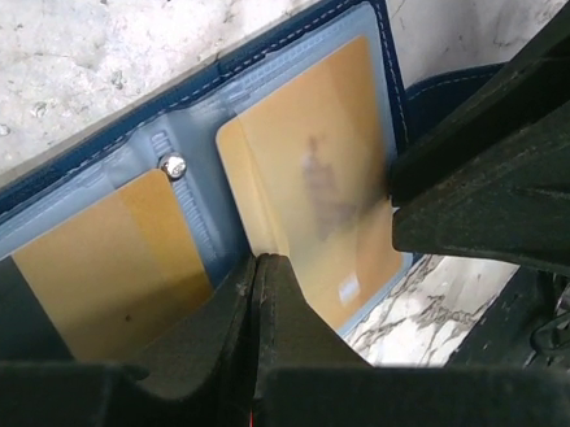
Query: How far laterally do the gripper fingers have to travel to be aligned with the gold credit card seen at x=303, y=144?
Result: right: 0.5 in
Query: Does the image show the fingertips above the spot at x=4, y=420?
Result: yes
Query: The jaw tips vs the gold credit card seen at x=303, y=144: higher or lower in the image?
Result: lower
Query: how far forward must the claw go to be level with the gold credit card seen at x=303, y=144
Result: 1.0 in
